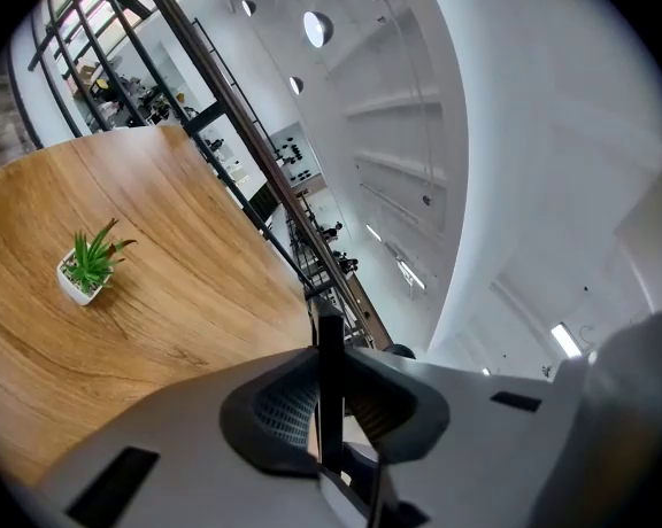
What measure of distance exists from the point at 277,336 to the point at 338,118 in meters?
5.736

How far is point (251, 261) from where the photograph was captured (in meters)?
0.574

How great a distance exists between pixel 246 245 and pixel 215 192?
0.730 feet

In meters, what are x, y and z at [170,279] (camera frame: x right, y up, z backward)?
(-0.282, -0.027, -0.239)

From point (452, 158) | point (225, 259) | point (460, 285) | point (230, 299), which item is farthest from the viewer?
point (460, 285)

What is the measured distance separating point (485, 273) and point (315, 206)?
4.905m

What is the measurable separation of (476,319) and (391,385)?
4881 mm

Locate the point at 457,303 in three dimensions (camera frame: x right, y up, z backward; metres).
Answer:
(2.118, -0.660, -2.490)

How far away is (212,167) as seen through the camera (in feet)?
1.995

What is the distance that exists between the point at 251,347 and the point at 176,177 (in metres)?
0.482

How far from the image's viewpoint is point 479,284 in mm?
2349

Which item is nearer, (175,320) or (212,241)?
(175,320)

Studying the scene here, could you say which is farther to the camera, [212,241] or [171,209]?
[212,241]

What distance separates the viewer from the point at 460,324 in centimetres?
345.9

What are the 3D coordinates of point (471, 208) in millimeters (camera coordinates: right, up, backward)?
(1180, 467, -1188)

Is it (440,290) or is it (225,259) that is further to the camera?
(440,290)

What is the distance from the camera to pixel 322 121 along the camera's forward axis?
13.700 ft

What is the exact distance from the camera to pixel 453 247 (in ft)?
5.089

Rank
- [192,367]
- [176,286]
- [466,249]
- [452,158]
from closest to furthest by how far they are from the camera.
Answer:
[192,367] < [176,286] < [452,158] < [466,249]

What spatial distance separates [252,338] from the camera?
38.8 centimetres

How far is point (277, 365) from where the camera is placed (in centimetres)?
7.6

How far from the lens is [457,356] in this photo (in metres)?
3.791

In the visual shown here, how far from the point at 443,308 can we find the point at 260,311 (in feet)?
8.975
